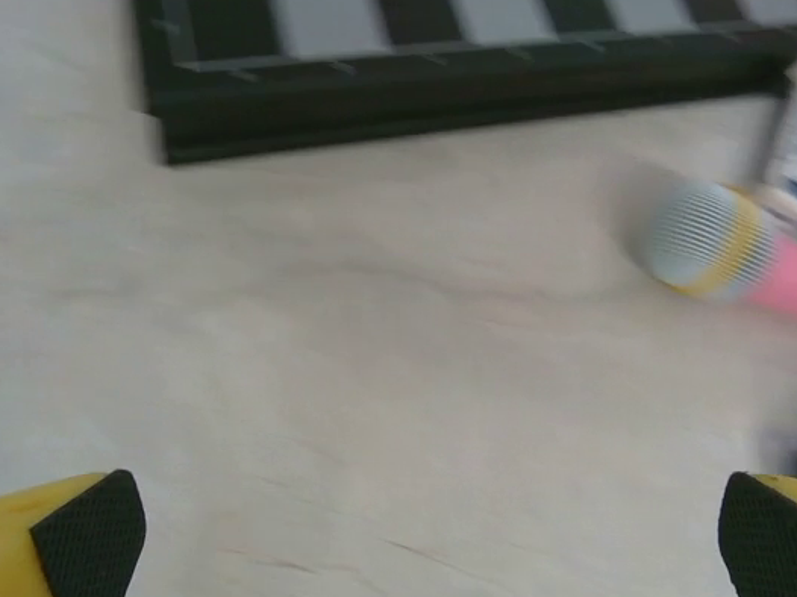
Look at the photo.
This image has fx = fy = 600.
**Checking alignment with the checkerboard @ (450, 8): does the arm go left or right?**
Right for the checkerboard @ (450, 8).

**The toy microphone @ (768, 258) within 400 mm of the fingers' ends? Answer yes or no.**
Yes

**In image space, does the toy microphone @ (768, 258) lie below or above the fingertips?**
The toy microphone @ (768, 258) appears above the fingertips in the picture.

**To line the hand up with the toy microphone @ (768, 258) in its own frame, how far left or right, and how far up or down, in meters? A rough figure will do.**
Move the gripper 0.15 m right and 0.03 m down.

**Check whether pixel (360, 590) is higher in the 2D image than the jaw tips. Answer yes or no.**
No.

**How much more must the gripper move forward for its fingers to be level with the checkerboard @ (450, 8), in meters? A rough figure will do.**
Roughly 0.23 m ahead of the tips.

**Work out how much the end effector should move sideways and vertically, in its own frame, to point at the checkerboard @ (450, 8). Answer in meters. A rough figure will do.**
The sideways and vertical offset from the gripper's axis to the checkerboard @ (450, 8) is 0.01 m right and 0.07 m up.

